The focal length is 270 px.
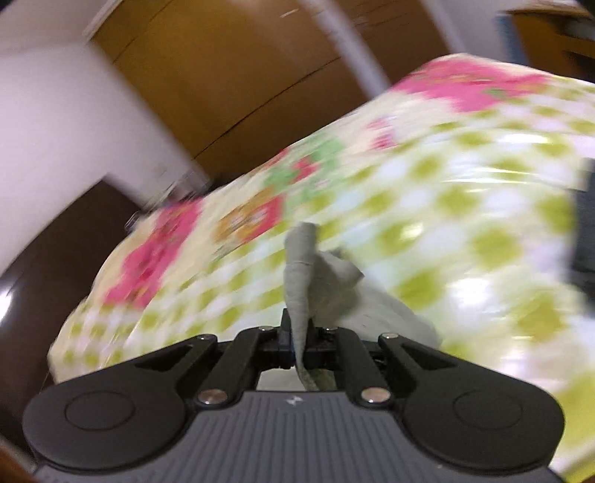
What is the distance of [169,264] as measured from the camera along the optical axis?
0.97 m

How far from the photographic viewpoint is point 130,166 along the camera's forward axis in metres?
1.75

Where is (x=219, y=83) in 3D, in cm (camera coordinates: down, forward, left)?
(-139.7, 195.6, 63.4)

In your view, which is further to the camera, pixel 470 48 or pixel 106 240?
pixel 470 48

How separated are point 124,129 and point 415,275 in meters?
2.37

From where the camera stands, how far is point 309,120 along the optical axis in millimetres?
2130

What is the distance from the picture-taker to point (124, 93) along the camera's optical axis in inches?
74.83

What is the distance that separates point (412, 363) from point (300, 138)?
2.37 m

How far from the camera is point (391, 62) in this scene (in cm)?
213.7

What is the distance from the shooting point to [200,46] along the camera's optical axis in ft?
5.72

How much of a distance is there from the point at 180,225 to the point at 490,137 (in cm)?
129.8

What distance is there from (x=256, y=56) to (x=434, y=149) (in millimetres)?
2009

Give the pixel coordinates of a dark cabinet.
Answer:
(56, 268)

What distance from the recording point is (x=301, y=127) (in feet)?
7.12

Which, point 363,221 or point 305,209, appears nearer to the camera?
point 363,221

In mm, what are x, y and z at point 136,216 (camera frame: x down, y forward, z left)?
(-203, 1466, 959)

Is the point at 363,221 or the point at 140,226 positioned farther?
the point at 140,226

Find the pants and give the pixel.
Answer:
[301, 275]

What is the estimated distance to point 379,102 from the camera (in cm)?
91.5
